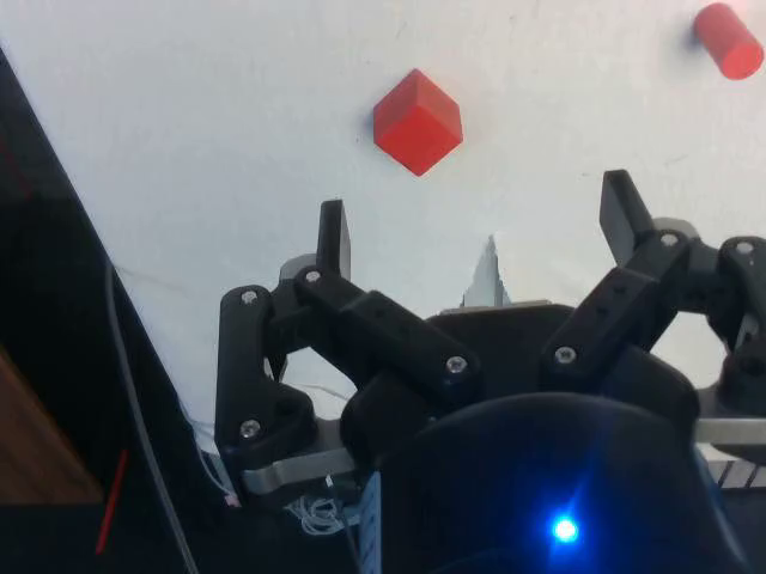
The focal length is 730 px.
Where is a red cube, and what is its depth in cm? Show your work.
Position in the image: (419, 128)
Endpoints: (387, 94), (446, 153)
Apparent size = √((446 - 387)² + (153 - 94)²) = 83 px
Physical size ≈ 6.7 cm
Distance from the camera = focal length × physical size / apparent size = 730 × 6.7 / 83 = 58.9 cm
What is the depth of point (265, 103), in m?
0.589
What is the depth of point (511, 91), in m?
0.578
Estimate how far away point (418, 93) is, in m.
0.539
